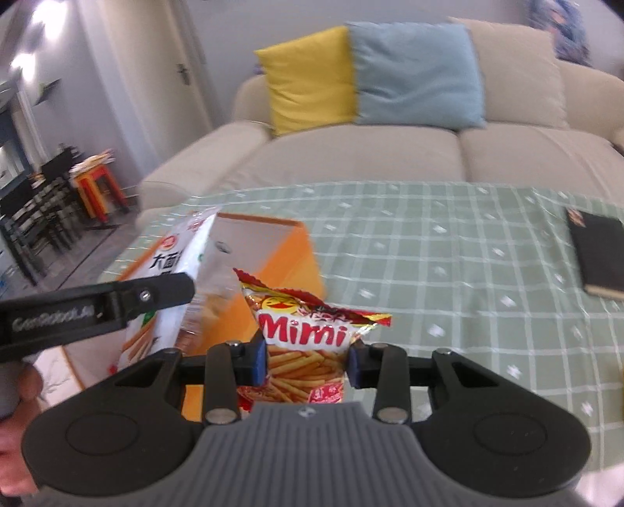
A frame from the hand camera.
1. Is point <187, 70> less than 4600 mm out from the lens? Write 1 for yes and 0 for no.
1
2. How far is point <74, 351> from me, looking through this camera?
Close to 270 mm.
3. Estimate depth: point <301, 45>.
Point <301, 45> sits about 866 mm away.
4. Point <260, 459> — depth?
43 mm from the camera.
5. Point <355, 26> or point <128, 220>: which one is farther away from the camera?
Point <128, 220> lies farther out.
